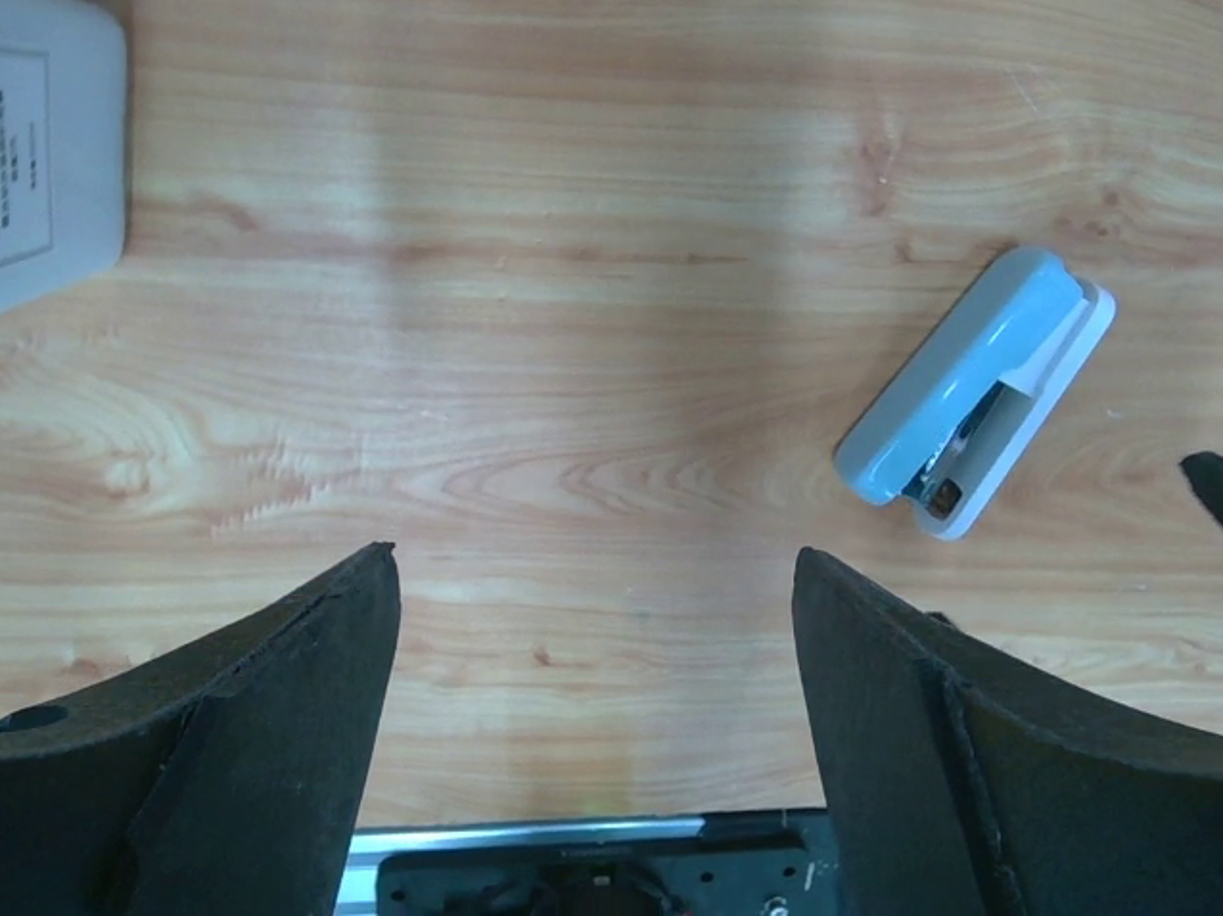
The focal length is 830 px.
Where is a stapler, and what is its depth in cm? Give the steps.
Pixel: (940, 437)
Opposite edges: (898, 495), (1063, 266)
Apparent size = √((1063 - 898)² + (495 - 266)²) = 282 px
True size ≈ 9.3 cm
Depth = focal length · true size / apparent size = 830 · 9.3 / 282 = 27.4 cm
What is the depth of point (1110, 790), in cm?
5.7
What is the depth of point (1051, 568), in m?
0.355
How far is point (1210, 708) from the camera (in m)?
0.399
